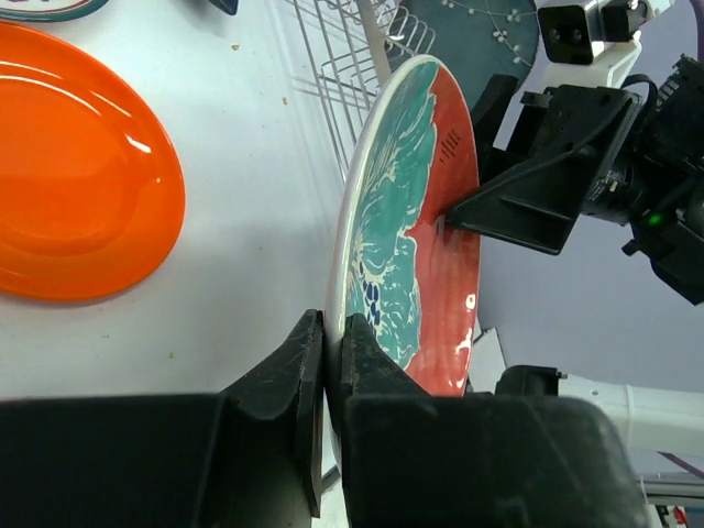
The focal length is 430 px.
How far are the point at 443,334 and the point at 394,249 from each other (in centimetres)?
9.2

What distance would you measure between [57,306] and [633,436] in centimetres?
50.7

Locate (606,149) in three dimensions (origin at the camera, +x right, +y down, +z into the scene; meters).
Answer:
(0.144, -0.069, 0.243)

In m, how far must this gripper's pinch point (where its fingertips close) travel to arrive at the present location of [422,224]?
0.104

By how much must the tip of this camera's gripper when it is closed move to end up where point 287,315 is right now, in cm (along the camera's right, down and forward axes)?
(-5.2, 2.2, 22.1)

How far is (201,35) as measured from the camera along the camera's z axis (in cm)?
35.6

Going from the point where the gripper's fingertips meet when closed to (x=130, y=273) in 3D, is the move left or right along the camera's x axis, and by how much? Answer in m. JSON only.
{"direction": "left", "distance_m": 0.125}

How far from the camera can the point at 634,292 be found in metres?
0.691

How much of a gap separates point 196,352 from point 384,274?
0.160m

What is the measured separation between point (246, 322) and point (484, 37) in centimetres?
51.3

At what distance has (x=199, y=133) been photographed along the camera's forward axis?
1.088ft

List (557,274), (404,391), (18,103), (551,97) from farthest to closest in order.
(557,274), (551,97), (18,103), (404,391)

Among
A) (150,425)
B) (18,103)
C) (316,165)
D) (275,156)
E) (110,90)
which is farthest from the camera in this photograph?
(316,165)

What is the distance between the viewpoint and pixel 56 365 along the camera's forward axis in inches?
8.67

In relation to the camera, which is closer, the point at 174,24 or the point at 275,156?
the point at 174,24

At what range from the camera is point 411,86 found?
17.1 centimetres

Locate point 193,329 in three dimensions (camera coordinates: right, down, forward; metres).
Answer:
(-0.110, 0.040, 0.290)

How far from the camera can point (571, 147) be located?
24.2 cm

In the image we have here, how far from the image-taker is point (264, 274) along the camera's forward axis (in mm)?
358

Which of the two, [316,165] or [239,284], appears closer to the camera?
[239,284]

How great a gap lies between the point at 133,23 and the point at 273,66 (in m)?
0.150

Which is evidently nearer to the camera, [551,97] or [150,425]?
[150,425]

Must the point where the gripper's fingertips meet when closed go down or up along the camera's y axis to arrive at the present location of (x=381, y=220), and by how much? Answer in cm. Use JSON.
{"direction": "up", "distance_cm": 3.8}

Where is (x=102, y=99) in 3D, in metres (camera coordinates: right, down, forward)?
(-0.155, -0.105, 0.261)

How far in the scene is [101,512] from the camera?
0.029 m

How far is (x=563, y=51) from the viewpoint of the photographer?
0.285 meters

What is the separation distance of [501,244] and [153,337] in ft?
2.154
